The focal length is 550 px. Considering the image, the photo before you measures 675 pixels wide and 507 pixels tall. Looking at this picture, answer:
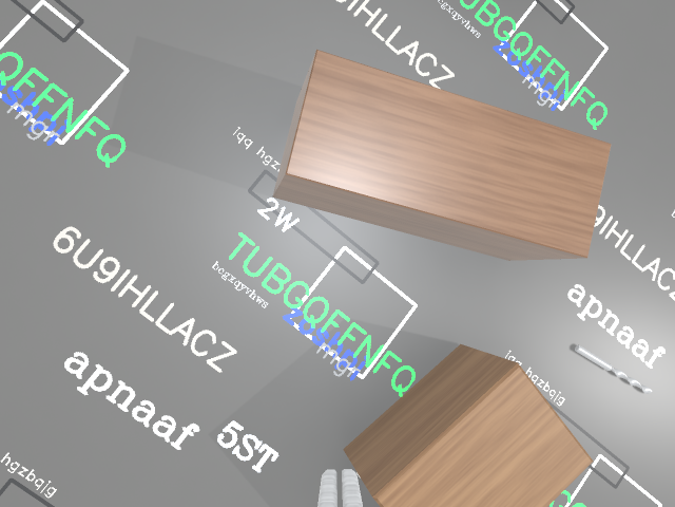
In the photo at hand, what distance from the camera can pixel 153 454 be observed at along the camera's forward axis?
269mm

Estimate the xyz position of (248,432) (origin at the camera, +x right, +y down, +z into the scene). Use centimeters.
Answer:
(-4.5, 8.9, 27.7)

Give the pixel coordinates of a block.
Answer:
(468,440)

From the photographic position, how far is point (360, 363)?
289 mm

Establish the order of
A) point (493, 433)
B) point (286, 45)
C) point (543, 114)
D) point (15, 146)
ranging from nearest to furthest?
1. point (493, 433)
2. point (15, 146)
3. point (286, 45)
4. point (543, 114)

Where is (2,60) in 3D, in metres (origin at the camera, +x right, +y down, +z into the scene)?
(-0.158, -0.091, 0.261)

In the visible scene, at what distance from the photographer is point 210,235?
0.907ft

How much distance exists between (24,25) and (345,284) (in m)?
0.198

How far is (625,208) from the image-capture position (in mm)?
321

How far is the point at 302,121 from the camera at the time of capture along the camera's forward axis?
21.5 cm

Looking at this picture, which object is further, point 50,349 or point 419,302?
point 419,302

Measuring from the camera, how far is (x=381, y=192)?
0.724ft

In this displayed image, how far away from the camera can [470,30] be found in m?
0.306

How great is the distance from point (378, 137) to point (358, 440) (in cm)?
15.3

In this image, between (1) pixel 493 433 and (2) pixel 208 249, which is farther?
(2) pixel 208 249

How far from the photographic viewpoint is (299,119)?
0.216m

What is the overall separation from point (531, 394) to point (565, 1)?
22.4 centimetres

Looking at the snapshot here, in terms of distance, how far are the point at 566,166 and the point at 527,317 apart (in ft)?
0.334
